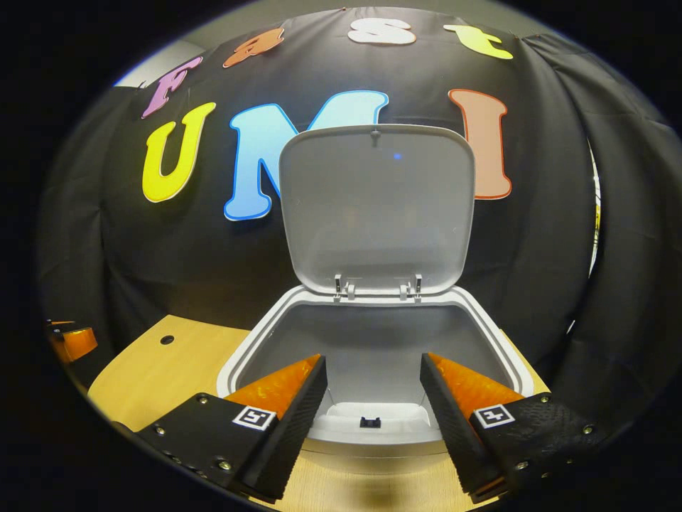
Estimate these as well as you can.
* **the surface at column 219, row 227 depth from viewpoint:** 47.0cm.
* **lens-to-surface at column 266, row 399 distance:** 8.5cm.
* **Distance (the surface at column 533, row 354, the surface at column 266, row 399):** 76.7cm.
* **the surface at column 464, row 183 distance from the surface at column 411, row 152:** 6.0cm.
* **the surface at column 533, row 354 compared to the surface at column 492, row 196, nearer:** The surface at column 492, row 196.
